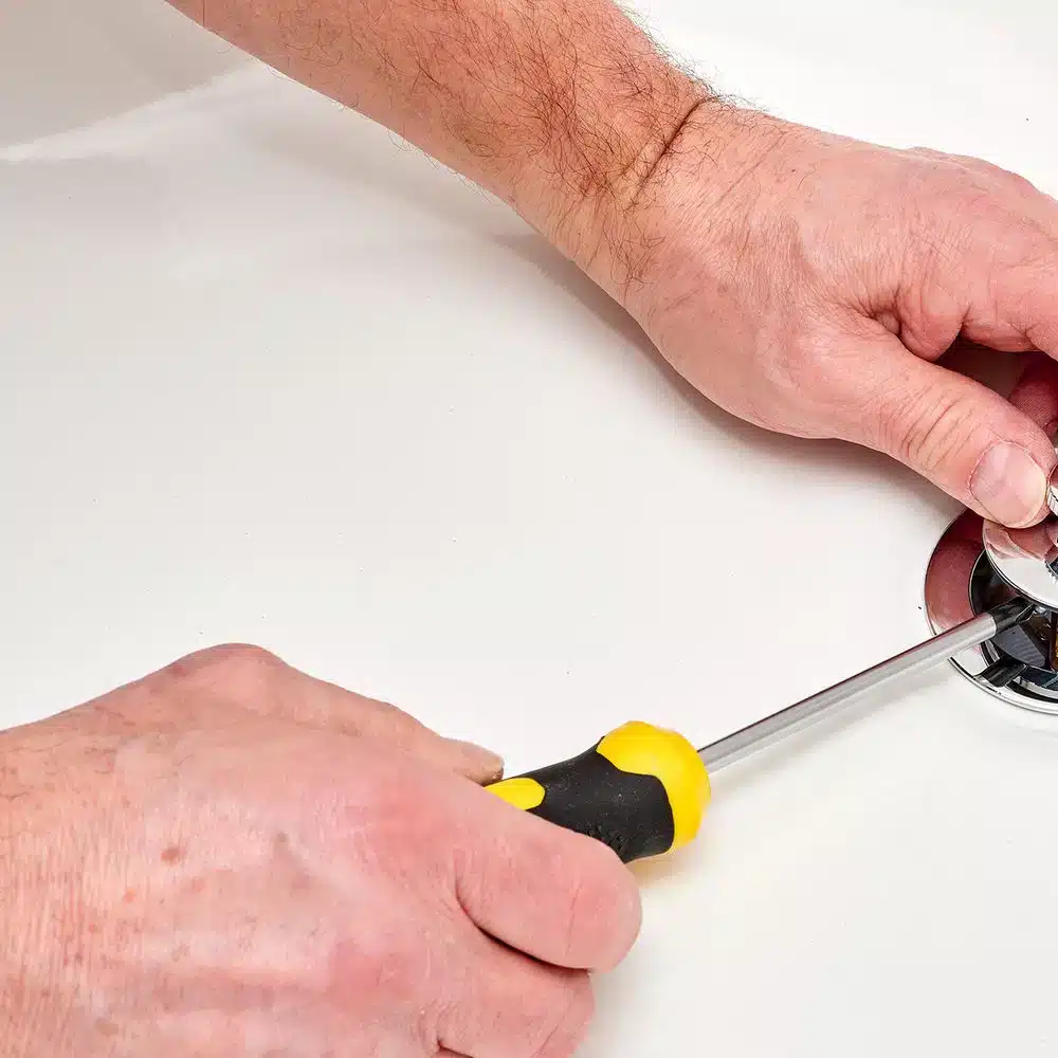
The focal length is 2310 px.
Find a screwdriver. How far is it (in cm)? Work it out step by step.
Location: (676, 776)
Edge pixels: (533, 814), (1034, 609)
Span in the image = √((1034 - 533)² + (814 - 609)²) = 541 px
Actual span ≈ 12.8 cm
Depth = focal length × actual span / span in the image = 2310 × 12.8 / 541 = 54.7 cm
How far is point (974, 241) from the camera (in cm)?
63.6
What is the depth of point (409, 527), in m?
0.626
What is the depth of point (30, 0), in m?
0.669
